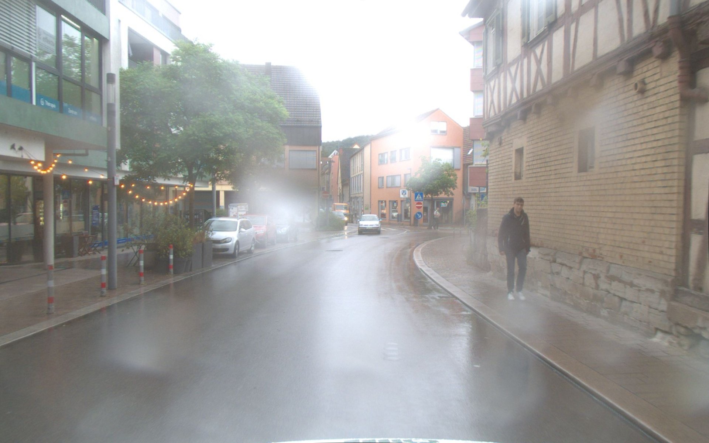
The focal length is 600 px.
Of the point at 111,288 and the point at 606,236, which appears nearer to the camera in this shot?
the point at 606,236

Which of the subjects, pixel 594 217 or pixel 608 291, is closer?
pixel 608 291

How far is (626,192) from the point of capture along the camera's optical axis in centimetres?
817

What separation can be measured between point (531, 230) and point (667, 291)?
13.1ft

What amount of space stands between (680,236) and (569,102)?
3965 mm

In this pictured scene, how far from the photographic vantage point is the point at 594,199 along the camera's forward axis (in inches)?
365

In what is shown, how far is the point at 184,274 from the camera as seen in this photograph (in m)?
16.8

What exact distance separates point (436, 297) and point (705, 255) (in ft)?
18.6

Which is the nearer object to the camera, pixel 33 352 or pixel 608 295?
pixel 33 352

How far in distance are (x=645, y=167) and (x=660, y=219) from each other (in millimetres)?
746

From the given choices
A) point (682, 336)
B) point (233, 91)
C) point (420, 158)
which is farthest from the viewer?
point (420, 158)

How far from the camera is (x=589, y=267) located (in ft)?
30.4

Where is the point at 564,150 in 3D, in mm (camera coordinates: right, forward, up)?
(3594, 10493, 1137)

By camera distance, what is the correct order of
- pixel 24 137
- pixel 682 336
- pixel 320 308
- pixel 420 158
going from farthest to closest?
1. pixel 420 158
2. pixel 24 137
3. pixel 320 308
4. pixel 682 336

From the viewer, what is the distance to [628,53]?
313 inches

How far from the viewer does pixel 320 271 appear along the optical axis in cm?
1694

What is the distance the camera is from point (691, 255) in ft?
22.4

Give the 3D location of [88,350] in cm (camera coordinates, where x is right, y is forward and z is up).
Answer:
(-536, 1174, -249)

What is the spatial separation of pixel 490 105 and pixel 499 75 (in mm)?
946

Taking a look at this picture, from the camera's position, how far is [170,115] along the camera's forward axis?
17.9 meters

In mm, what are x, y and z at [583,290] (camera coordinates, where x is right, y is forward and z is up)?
(3559, 9498, -1106)

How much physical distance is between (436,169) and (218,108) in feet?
125

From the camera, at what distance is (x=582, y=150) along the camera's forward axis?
975 cm
